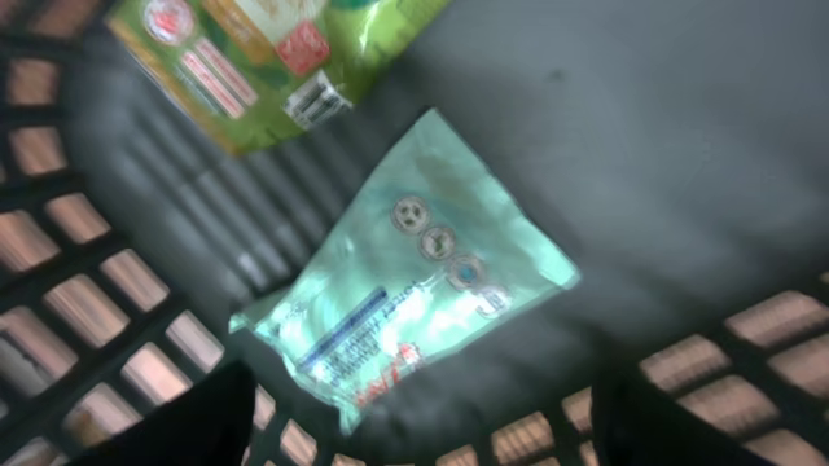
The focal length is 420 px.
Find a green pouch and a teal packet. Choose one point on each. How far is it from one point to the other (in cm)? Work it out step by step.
Green pouch: at (263, 64), depth ≈ 12.9 cm
Teal packet: at (433, 263), depth ≈ 16.0 cm
Offset across the image ≈ 8.3 cm
Depth offset = 16.0 - 12.9 = 3.1 cm
Distance = √(offset across the image² + depth offset²) = √(8.3² + 3.1²) = 8.9 cm
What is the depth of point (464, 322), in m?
0.166
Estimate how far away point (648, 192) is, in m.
0.164
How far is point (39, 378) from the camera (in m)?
0.129
